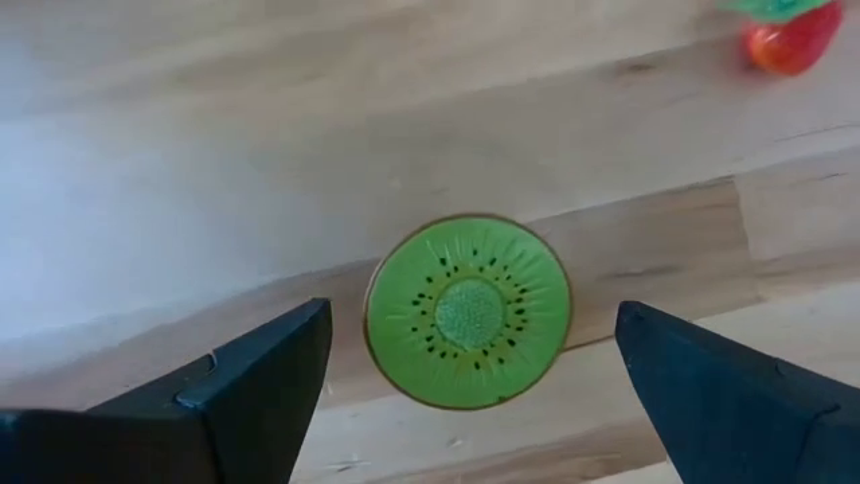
How does the arm need to move the fingertips, in the gripper frame, to reach the green kiwi slice? Give it in cm. Reply in plain English.
Answer: Approximately 0.2cm to the left, 0.7cm up and 0.4cm back.
